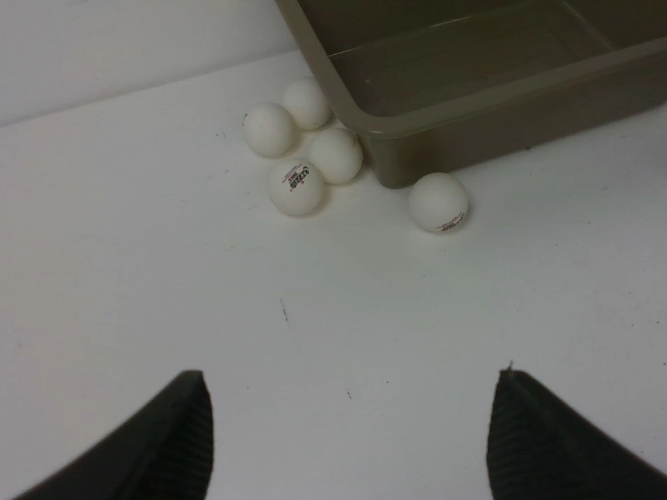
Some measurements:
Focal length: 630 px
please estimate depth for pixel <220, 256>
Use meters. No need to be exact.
0.44
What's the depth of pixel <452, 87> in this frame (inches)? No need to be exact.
21
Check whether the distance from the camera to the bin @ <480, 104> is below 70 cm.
yes
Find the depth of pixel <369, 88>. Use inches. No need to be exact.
21
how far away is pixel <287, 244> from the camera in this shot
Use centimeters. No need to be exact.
44
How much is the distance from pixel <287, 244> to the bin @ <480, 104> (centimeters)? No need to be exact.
16
